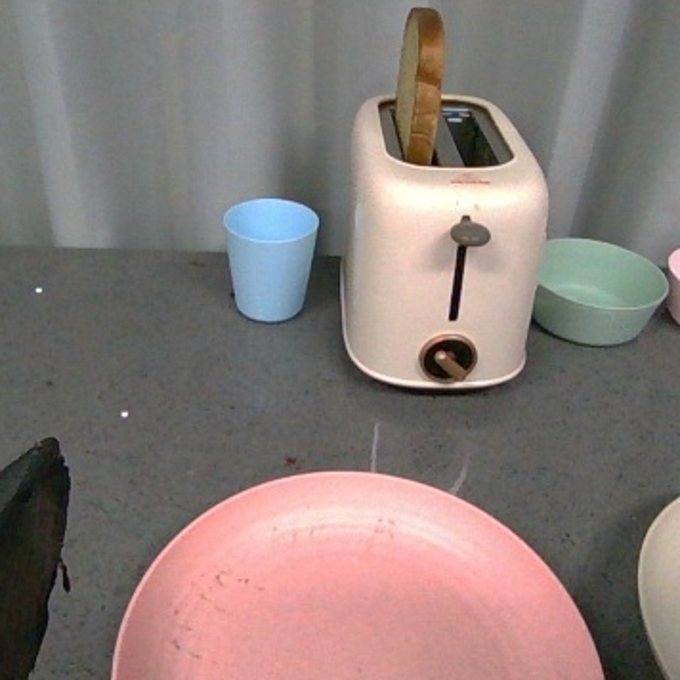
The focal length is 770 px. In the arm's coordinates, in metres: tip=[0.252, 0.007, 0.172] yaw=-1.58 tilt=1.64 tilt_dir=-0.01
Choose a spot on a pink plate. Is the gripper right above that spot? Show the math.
Pink plate: at (360, 629)
Going straight down, the gripper lands: below the image
Gap right in the image ~ 0.024 m
Gap up in the image ~ 0.203 m
Image right, in the arm's axes = (cos(yaw), sin(yaw)) = (cos(-1.58), sin(-1.58)) = (-0.009, -1.000)
Image up, in the arm's axes = (-sin(yaw), cos(yaw)) = (1.000, -0.009)
Move = gap right * image right + gap up * image up = 0.024 * (-0.009, -1.000) + 0.203 * (1.000, -0.009) = (0.203, -0.026) m
Goal = tip + move = (0.252, 0.007) + (0.203, -0.026) = (0.455, -0.019) m
Distance to move = sqrt(0.203**2 + (-0.026)**2) = 0.205 m
Lined up (within 0.02 m)? 0.205 >= 0.02, so no
